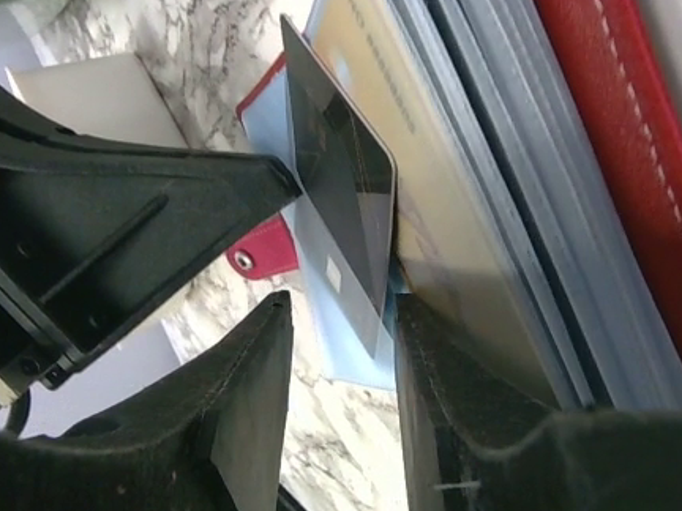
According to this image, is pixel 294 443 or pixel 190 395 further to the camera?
pixel 294 443

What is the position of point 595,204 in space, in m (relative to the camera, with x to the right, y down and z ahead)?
(0.035, -0.007, 0.084)

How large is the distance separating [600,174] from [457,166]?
21 millimetres

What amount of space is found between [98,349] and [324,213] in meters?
0.082

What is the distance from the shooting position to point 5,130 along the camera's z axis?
199 millimetres

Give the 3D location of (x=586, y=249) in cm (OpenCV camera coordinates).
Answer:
(3.4, -0.1, 8.5)

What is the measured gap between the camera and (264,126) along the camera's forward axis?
0.624ft

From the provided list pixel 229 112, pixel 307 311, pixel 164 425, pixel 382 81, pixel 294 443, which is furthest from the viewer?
pixel 294 443

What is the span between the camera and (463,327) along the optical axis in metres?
0.118

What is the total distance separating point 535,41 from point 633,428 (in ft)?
0.212

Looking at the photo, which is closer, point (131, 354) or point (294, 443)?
point (294, 443)

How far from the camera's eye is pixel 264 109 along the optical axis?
18.6 centimetres

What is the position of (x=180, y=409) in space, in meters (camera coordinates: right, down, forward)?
(-0.021, 0.020, 0.083)

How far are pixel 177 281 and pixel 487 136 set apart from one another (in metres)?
0.125

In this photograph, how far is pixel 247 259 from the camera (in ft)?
0.842

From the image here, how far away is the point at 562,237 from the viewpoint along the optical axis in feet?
0.285

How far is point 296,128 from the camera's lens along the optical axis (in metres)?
0.165

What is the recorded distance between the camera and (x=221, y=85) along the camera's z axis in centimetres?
23.2

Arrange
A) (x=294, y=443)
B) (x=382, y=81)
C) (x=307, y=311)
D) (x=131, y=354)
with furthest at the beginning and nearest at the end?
1. (x=131, y=354)
2. (x=294, y=443)
3. (x=307, y=311)
4. (x=382, y=81)

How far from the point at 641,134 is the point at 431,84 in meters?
0.030

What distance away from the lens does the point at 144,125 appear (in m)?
0.302

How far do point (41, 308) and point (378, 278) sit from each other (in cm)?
10.3
